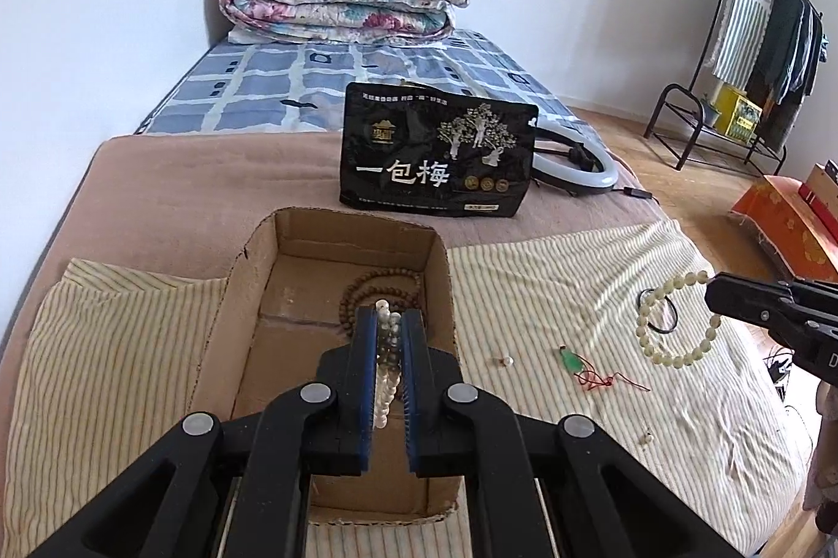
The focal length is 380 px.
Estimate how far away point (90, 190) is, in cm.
40.7
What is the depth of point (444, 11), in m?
1.026
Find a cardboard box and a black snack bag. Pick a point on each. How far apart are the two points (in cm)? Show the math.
Cardboard box: at (297, 264), depth ≈ 37.3 cm
Black snack bag: at (420, 147), depth ≈ 43.5 cm
Gap in the image plane ≈ 18.2 cm
Depth gap = 43.5 - 37.3 = 6.2 cm
Total distance = √(gap in the image plane² + depth gap²) = √(18.2² + 6.2²) = 19.2 cm
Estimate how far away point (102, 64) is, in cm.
43.8
